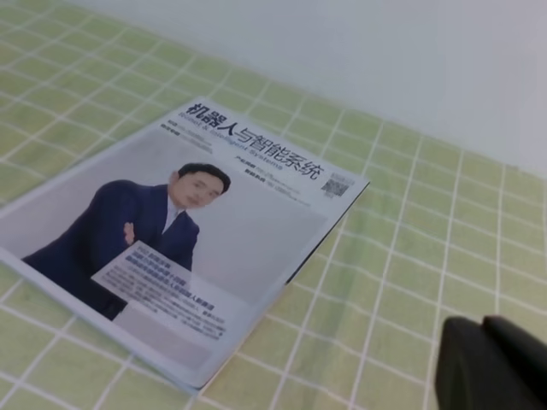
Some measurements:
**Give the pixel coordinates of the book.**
column 171, row 231

